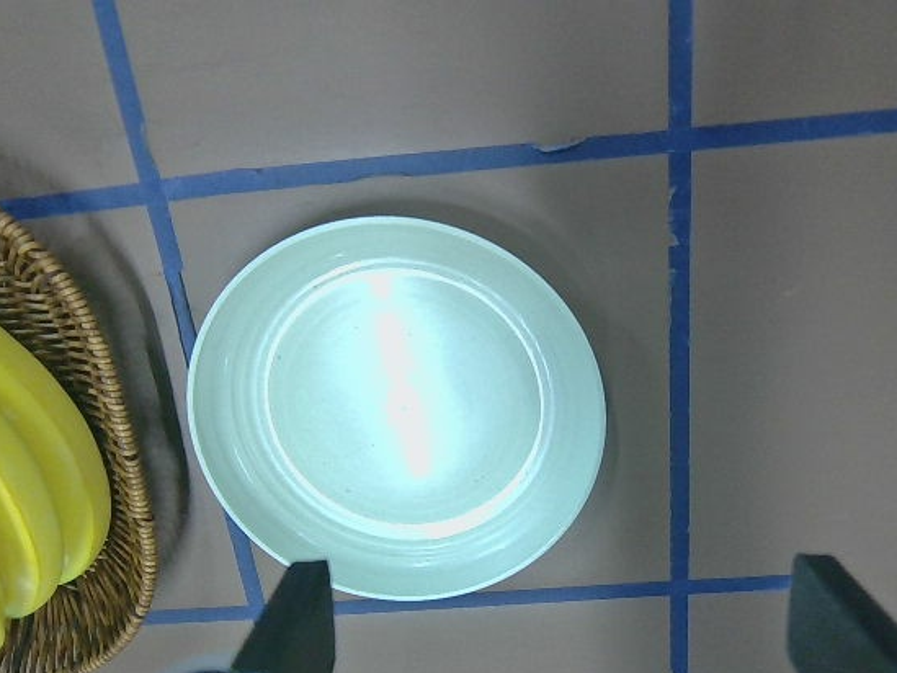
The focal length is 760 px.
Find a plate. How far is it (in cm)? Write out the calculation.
Location: (396, 392)
Opposite edges: (188, 408), (603, 408)
Size in the image = 603 − 188 = 415 px
Physical size ≈ 19.5 cm
Depth = focal length × physical size ÷ size in the image = 760 × 19.5 ÷ 415 = 35.7 cm
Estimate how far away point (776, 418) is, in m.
0.38
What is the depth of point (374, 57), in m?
0.32
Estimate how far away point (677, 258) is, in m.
0.35
